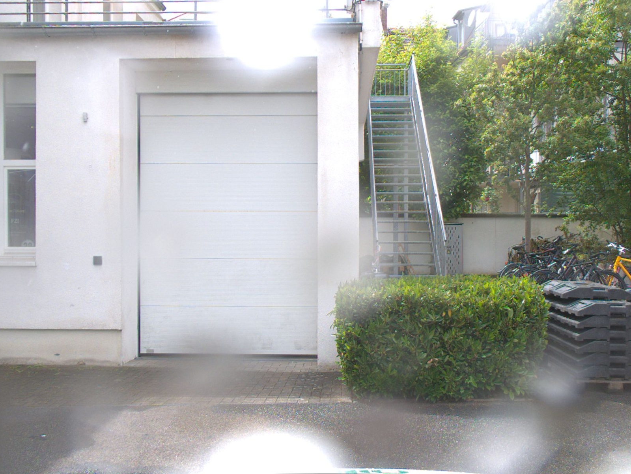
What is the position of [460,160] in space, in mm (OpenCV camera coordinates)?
(4271, -2159, 18734)

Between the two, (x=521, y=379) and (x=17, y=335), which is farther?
(x=17, y=335)

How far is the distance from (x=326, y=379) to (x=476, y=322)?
242 centimetres

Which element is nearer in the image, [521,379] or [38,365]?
[521,379]

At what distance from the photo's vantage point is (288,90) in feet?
27.6

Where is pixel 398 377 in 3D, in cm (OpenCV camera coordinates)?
(75, 121, 577)

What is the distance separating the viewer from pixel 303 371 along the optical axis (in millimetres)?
8305

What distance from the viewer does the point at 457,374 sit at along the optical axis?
18.8 feet

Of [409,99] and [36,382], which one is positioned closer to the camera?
[36,382]

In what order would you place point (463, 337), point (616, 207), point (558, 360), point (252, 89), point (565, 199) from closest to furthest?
point (463, 337) → point (558, 360) → point (252, 89) → point (616, 207) → point (565, 199)

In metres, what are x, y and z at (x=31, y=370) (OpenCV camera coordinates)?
(-3.44, 1.54, 7.79)

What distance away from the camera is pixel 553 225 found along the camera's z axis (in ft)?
61.2

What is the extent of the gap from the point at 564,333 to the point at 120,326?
17.0 feet

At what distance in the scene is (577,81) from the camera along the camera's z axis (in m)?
15.7

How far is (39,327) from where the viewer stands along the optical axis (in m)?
7.92

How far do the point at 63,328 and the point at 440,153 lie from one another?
12.4 metres

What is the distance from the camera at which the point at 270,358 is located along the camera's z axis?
852cm

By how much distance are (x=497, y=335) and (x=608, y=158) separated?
10666 mm

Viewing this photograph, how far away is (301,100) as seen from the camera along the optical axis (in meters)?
8.53

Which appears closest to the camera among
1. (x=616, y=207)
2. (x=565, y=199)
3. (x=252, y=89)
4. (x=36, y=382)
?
(x=36, y=382)

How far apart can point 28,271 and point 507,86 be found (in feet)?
32.2

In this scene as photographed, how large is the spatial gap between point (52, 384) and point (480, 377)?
16.7ft

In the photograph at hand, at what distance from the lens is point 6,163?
8.32m
